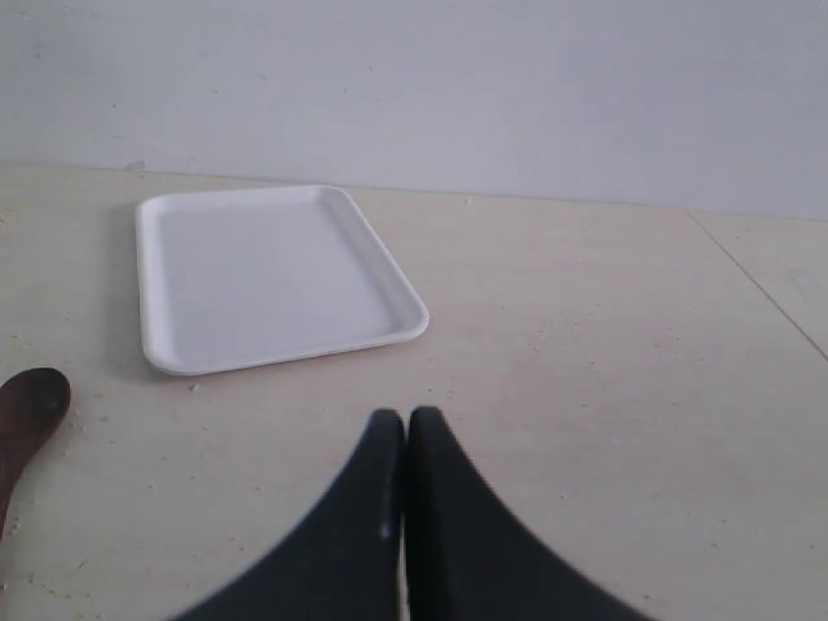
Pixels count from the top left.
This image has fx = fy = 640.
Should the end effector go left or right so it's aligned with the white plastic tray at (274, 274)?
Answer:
Left.
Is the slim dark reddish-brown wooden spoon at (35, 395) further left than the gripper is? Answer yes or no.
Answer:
Yes.
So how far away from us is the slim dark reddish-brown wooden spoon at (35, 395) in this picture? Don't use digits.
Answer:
Fourteen inches.
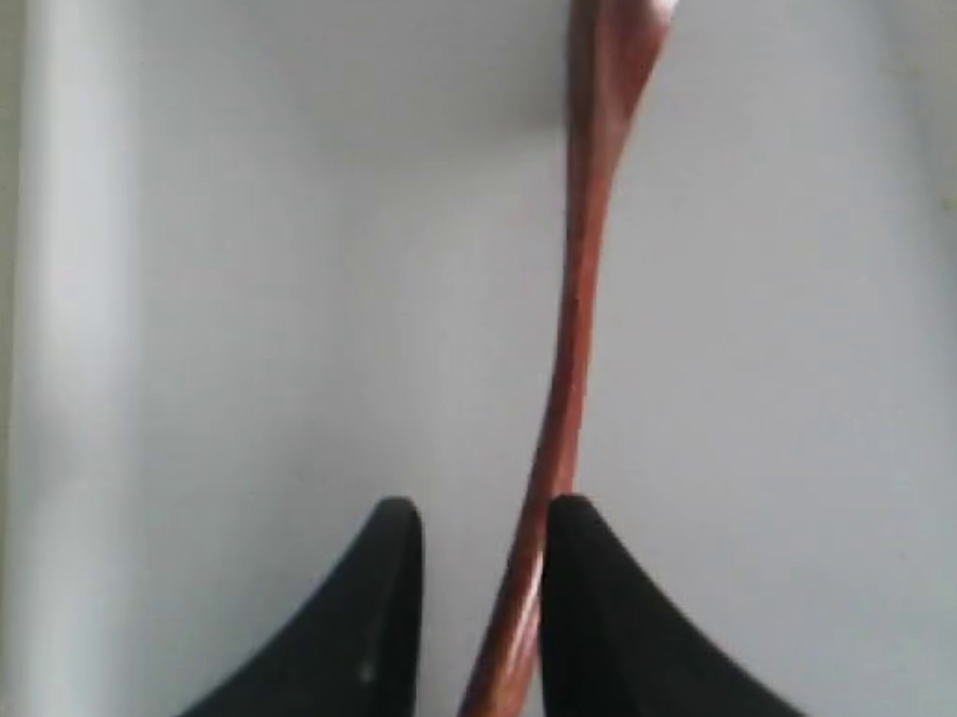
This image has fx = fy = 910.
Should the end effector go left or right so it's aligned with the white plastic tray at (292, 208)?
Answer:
Left.
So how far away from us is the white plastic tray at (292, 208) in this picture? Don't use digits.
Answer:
Seven inches.
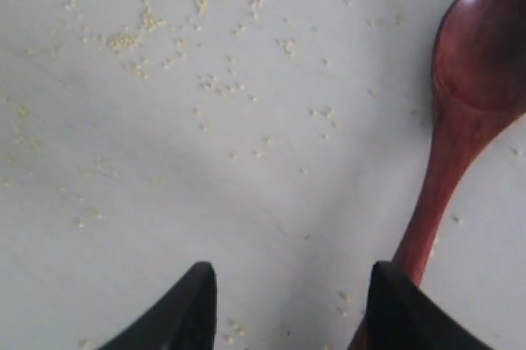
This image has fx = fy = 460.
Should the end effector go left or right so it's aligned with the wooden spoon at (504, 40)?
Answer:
Right.
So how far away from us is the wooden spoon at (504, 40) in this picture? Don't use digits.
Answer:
Six inches.
